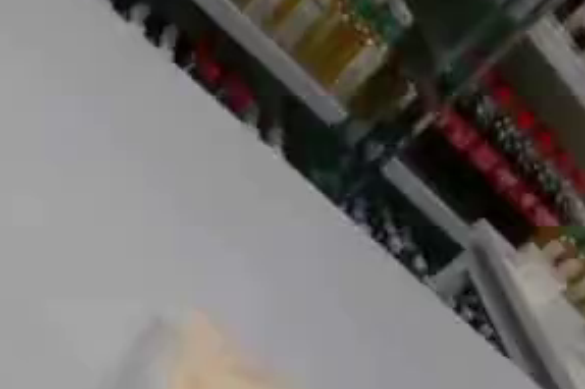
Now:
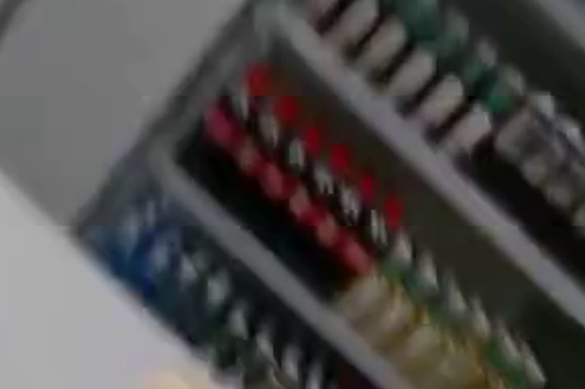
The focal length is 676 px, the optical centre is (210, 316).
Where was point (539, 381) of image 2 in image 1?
[405, 21]
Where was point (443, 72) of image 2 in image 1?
out of view
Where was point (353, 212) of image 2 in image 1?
out of view
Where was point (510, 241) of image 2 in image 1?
out of view
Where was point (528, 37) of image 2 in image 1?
out of view
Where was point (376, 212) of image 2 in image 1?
out of view
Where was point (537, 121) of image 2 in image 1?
out of view
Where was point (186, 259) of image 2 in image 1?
out of view
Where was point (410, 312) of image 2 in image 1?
out of view
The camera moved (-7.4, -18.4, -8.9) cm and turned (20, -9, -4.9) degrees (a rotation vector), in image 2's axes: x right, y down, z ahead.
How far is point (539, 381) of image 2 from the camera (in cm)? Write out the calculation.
In image 1: (405, 21)
Lens distortion: small
Corrected for the turn = (405, 21) rotated by (-20, 9, 4.9) degrees = (520, 286)
Disparity in y = 286 − 381 = -95 px
Pixels from centre = 286 − 316 = -30 px
Depth = (focal length × move down − pixels from centre × move ahead) ÷ disparity = (676 × (-18.4) − (-30) × (-8.9)) ÷ (-95) = (-12438.4 − 267) ÷ (-95) = -12705.4 ÷ (-95) = 133.7 cm
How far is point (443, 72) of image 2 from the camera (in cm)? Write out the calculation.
In image 1: out of view, so can't triangulate
Depth by eye ≈ 122.8 cm
